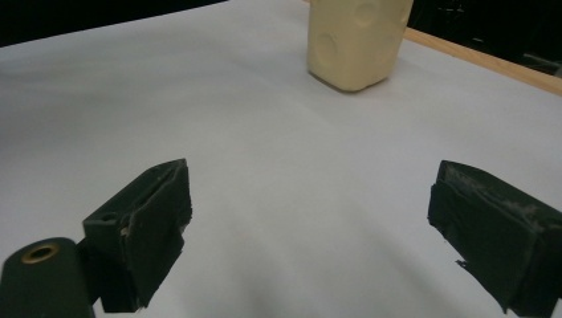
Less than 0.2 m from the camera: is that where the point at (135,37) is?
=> No
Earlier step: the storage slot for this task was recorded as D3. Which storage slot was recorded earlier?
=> The storage slot recorded earlier was D3.
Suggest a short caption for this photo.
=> Open gripper facing a cream-coloured object
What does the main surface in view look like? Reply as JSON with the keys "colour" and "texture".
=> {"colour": "white", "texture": "smooth"}
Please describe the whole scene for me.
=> Two dark gripper fingers reach in from the left and right over a plain pale surface, with nothing held between them. Beyond them stands a cream-coloured object with round dimples on its sides, cut off by the top of the photo. A strip of light wood runs along the edge at the upper right, with a dark area behind it.
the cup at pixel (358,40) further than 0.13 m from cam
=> Yes
